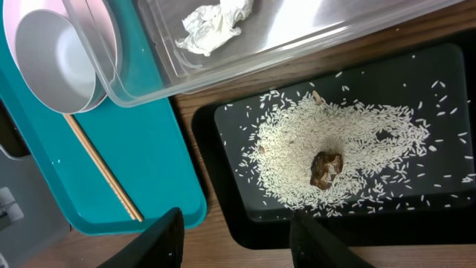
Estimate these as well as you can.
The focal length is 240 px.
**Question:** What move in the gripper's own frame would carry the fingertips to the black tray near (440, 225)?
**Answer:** Right by 20.9 centimetres, down by 11.7 centimetres, forward by 11.3 centimetres

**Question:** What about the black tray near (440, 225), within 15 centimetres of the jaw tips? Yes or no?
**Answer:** No

